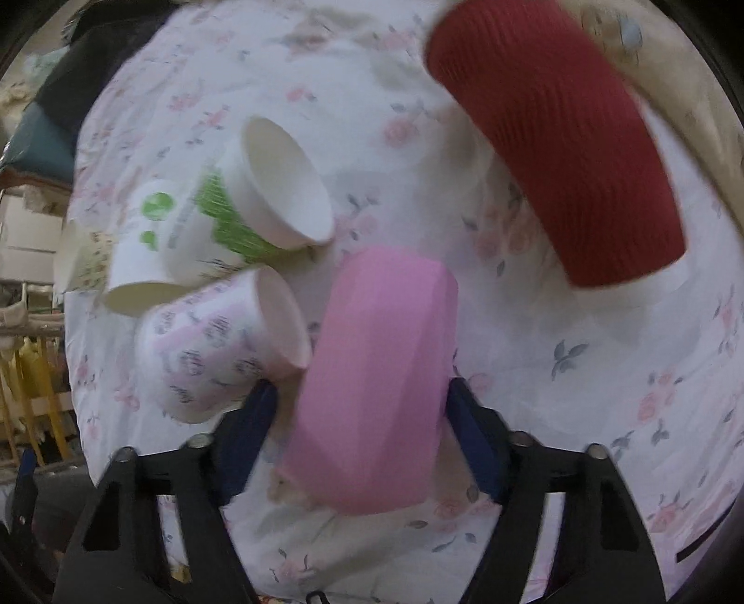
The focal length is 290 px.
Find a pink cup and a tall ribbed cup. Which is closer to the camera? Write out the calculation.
Pink cup: at (372, 377), depth ≈ 9.1 cm
Tall ribbed cup: at (558, 153), depth ≈ 6.9 cm
Comparison: 6.9 < 9.1
Answer: tall ribbed cup
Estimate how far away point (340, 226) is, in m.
0.148
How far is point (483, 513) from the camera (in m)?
0.111
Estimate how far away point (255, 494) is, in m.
0.156
